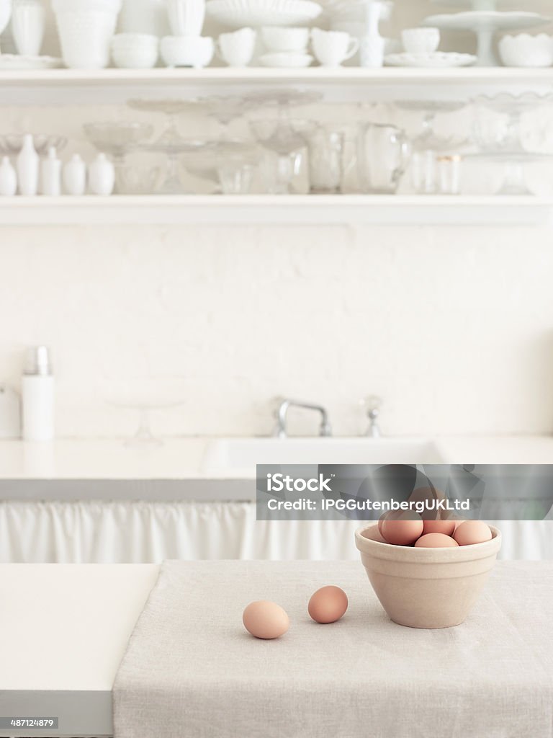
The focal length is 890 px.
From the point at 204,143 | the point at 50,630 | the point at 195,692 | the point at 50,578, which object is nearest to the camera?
the point at 195,692

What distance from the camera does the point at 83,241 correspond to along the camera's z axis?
3.03 m

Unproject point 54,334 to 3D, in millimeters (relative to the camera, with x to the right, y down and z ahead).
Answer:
(-761, -117, 3062)

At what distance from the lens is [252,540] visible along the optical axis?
2471mm

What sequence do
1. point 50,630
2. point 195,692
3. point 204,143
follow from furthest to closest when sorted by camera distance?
1. point 204,143
2. point 50,630
3. point 195,692

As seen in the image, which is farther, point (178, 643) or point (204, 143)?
point (204, 143)

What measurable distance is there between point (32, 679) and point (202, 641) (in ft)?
0.74

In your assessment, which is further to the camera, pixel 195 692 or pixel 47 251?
pixel 47 251

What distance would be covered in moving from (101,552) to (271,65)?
1.51 m

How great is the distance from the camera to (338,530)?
97.3 inches

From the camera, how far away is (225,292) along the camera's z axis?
10.0 ft

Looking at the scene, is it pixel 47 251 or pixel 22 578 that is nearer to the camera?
pixel 22 578

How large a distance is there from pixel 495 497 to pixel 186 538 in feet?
2.82

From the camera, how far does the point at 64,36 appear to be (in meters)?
2.71

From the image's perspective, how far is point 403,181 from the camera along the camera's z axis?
295 cm

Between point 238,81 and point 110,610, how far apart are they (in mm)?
1885

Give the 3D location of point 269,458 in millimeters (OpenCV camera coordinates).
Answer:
(-23, 296, 2980)

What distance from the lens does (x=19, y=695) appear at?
1.09m

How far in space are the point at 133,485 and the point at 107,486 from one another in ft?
0.23

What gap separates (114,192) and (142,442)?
816mm

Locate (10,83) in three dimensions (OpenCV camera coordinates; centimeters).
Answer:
(-82, -88, 276)

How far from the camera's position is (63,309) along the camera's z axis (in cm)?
305

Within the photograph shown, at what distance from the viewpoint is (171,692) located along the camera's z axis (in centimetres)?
108
